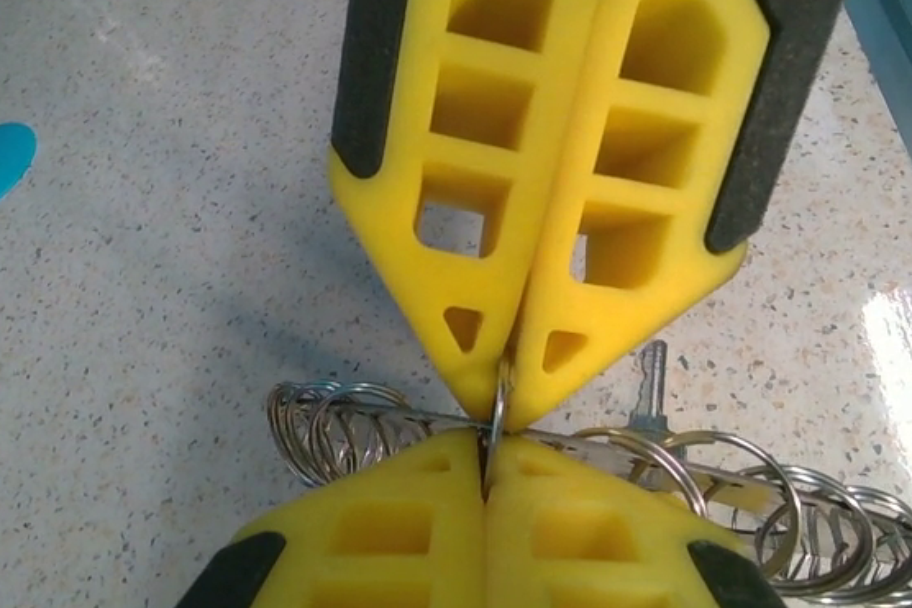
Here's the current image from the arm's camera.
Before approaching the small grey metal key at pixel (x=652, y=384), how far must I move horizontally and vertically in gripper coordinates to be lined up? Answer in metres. right by 0.058 m, down by 0.075 m
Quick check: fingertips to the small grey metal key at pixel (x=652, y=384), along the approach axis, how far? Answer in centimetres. about 10.9 cm
